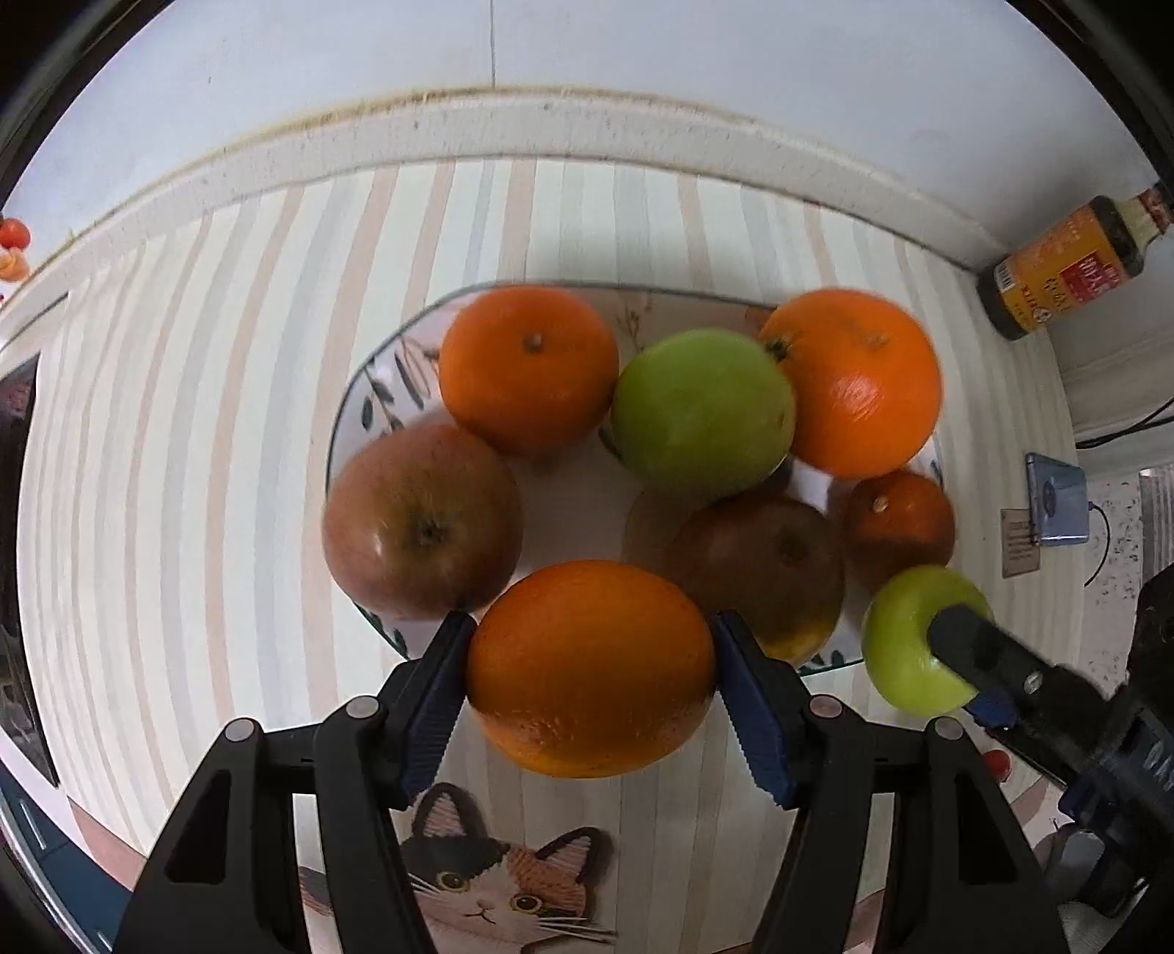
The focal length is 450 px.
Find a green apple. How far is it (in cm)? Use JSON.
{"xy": [701, 412], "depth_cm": 12.2}
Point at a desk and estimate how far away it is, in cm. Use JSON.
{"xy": [221, 441], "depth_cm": 16.8}
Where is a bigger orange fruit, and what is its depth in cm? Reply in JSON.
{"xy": [855, 382], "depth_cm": 12.6}
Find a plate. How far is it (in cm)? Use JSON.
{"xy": [382, 382], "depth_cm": 15.8}
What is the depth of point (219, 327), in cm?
17.3
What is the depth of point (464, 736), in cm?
16.8
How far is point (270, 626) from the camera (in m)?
0.162
